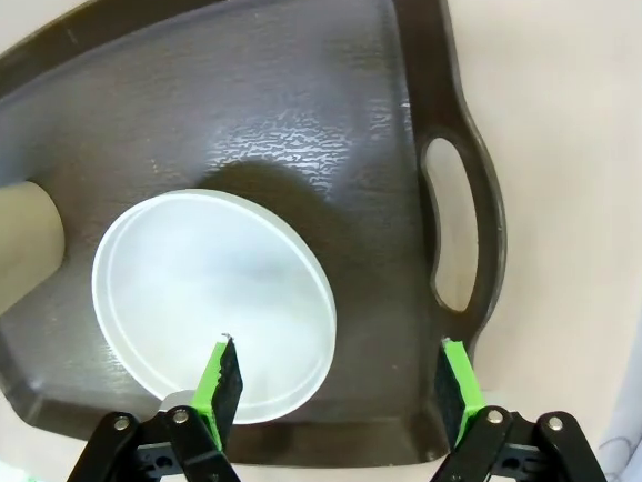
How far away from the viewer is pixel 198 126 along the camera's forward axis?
189mm

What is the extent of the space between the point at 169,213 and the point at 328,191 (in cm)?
7.6

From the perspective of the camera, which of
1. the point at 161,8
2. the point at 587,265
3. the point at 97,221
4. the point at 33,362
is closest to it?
the point at 161,8

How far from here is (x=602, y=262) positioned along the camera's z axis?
189 mm

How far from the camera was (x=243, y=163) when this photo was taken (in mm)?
193

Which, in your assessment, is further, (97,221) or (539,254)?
(97,221)

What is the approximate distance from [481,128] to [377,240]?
0.075 m

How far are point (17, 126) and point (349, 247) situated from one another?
0.742 ft

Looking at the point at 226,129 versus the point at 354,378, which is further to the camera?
the point at 354,378

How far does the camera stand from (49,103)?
7.65 inches

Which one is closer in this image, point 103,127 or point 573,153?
point 573,153

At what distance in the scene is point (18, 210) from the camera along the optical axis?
18.5cm

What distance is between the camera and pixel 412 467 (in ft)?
0.846

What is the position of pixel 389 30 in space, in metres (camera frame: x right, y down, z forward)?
(0.031, -0.095, 0.164)

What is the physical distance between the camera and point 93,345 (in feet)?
0.829

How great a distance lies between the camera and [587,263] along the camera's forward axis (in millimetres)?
190

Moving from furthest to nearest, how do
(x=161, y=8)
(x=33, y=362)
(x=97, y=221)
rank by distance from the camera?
1. (x=33, y=362)
2. (x=97, y=221)
3. (x=161, y=8)

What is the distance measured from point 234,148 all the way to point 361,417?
180 mm

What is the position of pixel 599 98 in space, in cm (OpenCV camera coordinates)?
(14.0, -7.2, 16.0)

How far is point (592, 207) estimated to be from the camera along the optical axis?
0.180 metres

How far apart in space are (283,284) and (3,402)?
39.0cm

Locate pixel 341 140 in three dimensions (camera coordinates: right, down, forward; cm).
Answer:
(0.9, -4.7, 18.4)

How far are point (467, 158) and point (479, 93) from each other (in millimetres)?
40
